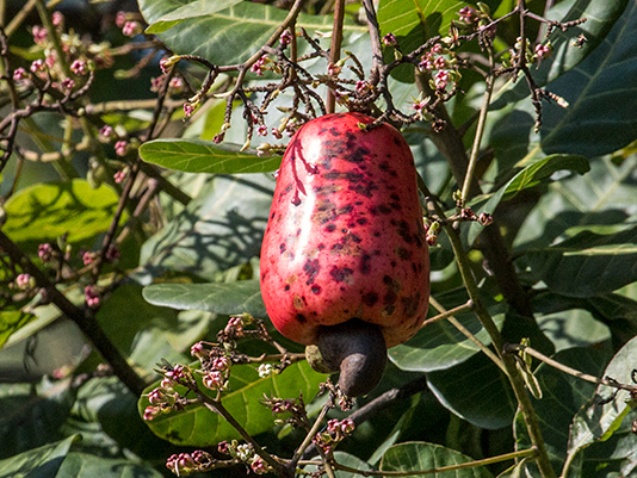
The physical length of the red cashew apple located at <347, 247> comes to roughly 10 cm.
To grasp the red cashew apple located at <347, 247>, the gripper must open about 6 cm.
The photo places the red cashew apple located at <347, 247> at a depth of 49 cm.
